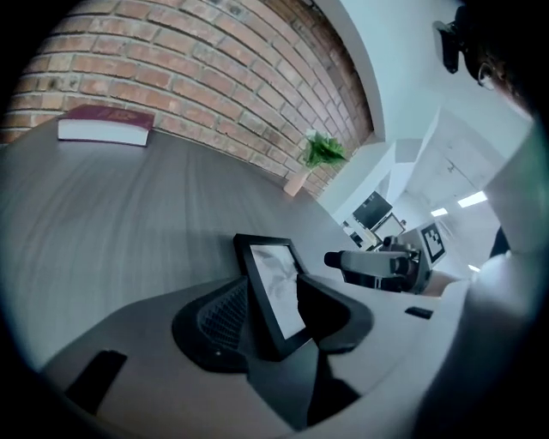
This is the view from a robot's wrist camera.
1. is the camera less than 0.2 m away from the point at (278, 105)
no
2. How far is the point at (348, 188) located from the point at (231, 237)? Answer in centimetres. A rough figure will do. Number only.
97
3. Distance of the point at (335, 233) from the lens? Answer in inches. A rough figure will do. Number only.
20
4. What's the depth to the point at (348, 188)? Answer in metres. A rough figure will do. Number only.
0.88
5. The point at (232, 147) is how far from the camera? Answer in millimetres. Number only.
453
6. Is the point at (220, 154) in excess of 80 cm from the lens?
no
